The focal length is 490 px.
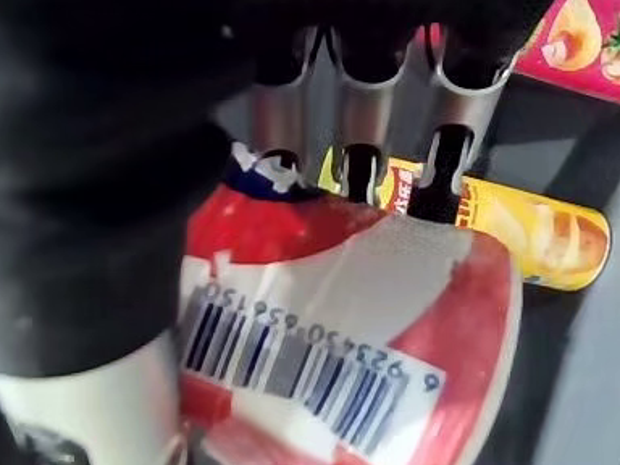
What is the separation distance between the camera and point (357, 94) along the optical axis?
0.137 metres

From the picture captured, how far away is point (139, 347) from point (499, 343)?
6.2 cm

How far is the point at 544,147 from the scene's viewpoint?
0.436 meters

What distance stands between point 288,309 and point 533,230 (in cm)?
28.7

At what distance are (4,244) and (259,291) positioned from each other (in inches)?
2.08

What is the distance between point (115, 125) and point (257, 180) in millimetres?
62

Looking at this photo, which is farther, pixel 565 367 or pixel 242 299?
pixel 565 367

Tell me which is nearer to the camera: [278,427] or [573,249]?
[278,427]

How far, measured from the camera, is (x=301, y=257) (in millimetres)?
99

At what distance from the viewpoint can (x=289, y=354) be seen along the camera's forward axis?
0.092 meters

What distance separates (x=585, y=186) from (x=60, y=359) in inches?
15.83

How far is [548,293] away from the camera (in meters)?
0.390

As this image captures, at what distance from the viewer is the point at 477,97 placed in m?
0.128

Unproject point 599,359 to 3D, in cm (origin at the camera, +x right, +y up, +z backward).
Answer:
(19.1, -8.4, -33.3)

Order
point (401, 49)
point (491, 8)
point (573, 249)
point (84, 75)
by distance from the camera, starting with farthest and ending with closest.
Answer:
point (573, 249), point (401, 49), point (491, 8), point (84, 75)

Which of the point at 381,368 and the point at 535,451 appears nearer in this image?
the point at 381,368

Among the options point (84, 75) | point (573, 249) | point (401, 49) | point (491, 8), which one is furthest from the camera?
point (573, 249)

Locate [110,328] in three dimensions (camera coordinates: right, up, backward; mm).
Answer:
(-26, -13, -62)

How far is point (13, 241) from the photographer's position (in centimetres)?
5.0

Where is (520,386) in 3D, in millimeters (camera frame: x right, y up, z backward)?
(166, -122, -394)

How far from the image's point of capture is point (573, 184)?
0.393 meters

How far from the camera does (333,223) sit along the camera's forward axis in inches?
4.05

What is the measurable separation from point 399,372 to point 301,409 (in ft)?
0.064
